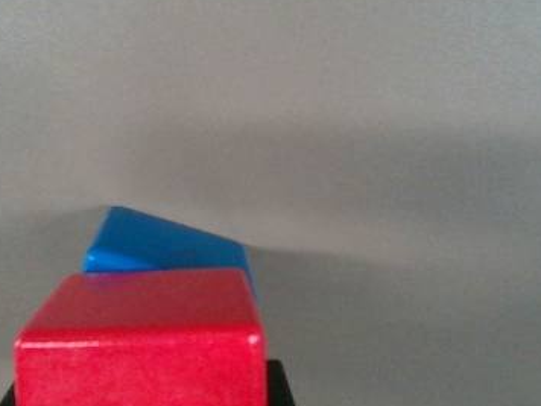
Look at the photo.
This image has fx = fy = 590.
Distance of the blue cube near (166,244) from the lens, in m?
about 0.184 m
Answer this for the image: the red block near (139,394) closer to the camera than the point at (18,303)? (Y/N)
Y
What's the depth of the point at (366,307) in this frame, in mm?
about 220 mm
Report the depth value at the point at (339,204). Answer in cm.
about 20.9 cm
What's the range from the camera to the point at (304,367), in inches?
about 8.8 in
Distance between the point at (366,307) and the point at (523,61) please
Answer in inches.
about 3.9 in
